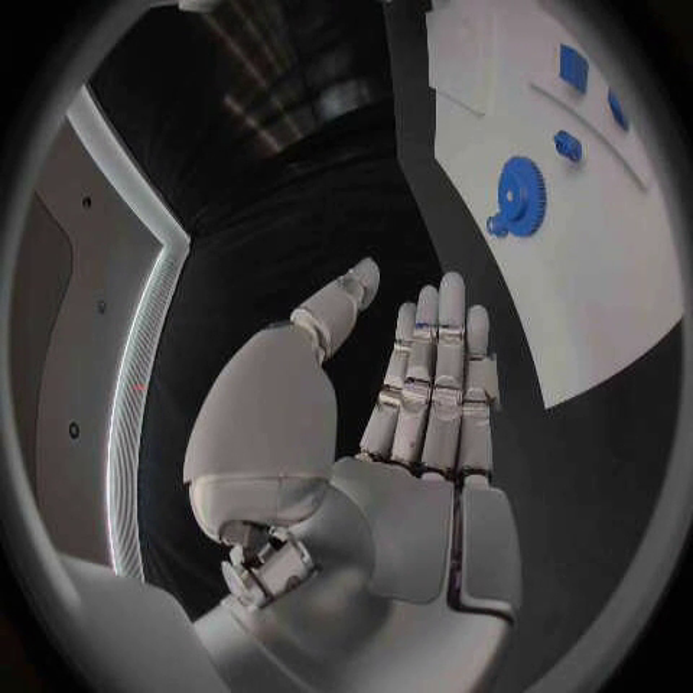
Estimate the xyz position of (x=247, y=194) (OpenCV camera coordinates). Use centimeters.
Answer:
(-95.0, -114.8, 147.7)

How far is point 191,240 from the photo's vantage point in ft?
5.23

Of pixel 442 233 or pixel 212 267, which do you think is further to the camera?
pixel 212 267

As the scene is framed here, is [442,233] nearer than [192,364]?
Yes

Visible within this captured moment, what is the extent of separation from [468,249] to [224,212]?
7.051 feet

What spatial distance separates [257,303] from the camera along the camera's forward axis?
102.8 centimetres

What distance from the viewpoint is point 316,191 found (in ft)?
4.07

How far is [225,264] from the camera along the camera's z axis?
1.28 metres

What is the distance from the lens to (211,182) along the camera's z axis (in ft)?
4.20

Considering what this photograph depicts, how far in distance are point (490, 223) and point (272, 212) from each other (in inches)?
61.13

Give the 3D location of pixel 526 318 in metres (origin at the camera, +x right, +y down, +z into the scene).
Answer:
(0.182, -0.024, 0.153)

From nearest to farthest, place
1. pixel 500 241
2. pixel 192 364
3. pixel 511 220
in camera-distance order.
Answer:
pixel 511 220
pixel 500 241
pixel 192 364

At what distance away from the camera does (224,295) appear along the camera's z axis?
1152 millimetres

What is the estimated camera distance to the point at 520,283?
6.04 inches

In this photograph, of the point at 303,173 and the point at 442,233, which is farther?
the point at 303,173

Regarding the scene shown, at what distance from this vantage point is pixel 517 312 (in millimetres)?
169

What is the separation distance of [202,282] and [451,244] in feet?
5.51

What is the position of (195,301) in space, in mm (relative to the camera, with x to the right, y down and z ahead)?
(-1191, -290, 1232)

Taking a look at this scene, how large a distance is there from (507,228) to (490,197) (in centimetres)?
6.0

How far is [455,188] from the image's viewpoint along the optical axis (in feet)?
0.85

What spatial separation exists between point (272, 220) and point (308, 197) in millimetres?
316

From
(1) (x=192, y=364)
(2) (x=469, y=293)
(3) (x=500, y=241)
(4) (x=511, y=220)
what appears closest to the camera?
(4) (x=511, y=220)

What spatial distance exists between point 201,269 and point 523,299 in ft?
6.38
